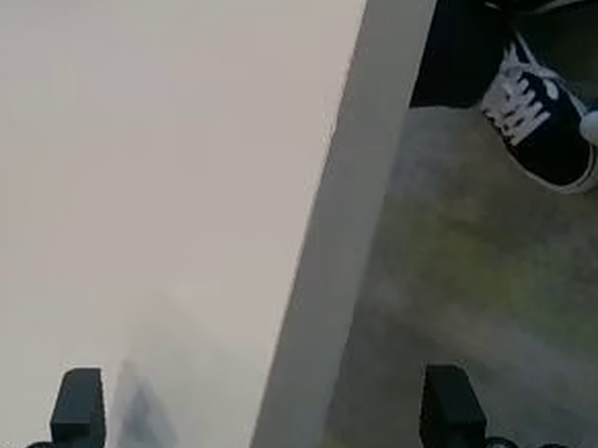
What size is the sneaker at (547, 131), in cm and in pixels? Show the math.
Actual span ≈ 17.4 cm
Endpoints: (499, 69), (591, 188)
Apparent span = √((591 − 499)² + (188 − 69)²) = 150 px
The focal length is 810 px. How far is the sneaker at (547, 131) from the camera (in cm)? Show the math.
Depth = focal length × actual span / apparent span = 810 × 17.4 / 150 = 94.0 cm
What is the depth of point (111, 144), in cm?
21.1
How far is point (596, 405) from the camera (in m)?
0.90
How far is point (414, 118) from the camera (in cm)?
119.7
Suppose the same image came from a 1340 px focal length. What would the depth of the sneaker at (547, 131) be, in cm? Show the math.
Depth = focal length × actual span / apparent span = 1340 × 17.4 / 150 = 155.4 cm
